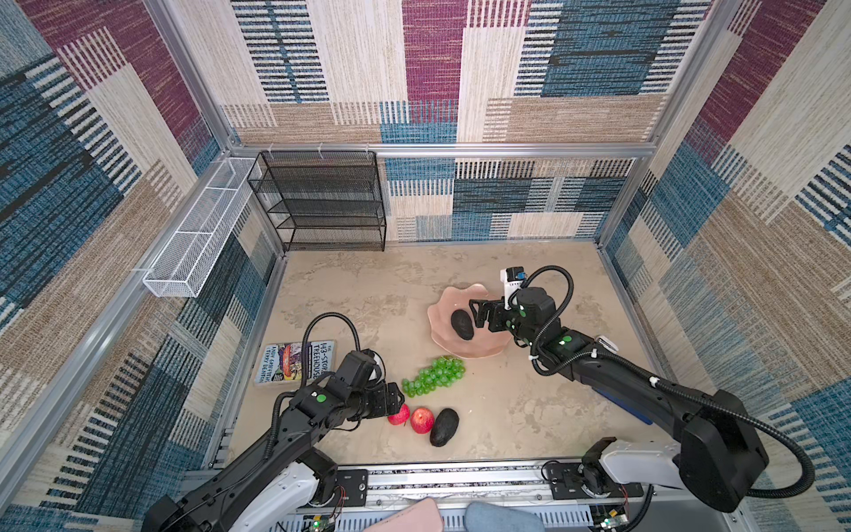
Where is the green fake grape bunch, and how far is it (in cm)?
(443, 372), 86.3 cm
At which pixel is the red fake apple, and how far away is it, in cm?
(422, 420), 79.5 cm
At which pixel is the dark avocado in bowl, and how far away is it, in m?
(461, 321), 0.948 m
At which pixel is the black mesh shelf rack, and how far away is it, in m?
(314, 204), 1.138 m
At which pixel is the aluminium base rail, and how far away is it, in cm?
(567, 487), 74.4 cm
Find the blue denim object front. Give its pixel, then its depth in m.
(480, 513), 0.694 m
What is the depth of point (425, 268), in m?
1.16
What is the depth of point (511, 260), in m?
1.19
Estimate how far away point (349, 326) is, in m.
0.74
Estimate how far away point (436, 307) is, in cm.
99.0
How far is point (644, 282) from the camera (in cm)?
104.7
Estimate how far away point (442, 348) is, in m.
0.91
